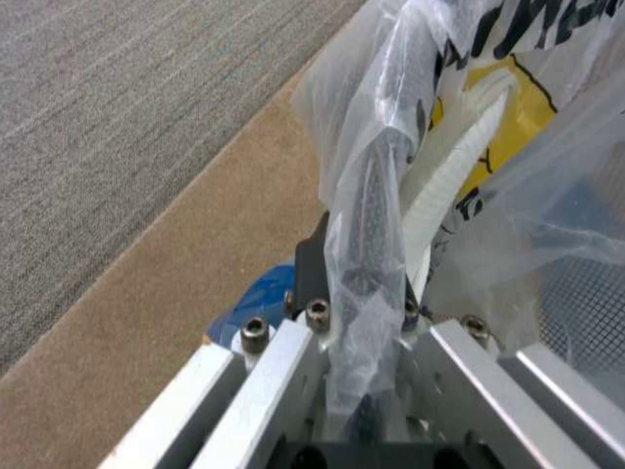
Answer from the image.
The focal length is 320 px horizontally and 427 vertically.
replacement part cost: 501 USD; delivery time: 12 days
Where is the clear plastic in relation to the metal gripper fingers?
Part of the clear plastic is between the metal gripper fingers.
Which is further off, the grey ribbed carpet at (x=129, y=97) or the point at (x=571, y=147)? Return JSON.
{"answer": "grey ribbed carpet at (x=129, y=97)"}
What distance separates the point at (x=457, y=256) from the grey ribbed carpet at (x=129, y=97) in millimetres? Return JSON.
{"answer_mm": 576}
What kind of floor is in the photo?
Carpeted floor, grey and brown.
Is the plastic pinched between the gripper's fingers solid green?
No, it's clear.
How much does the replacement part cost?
501 USD
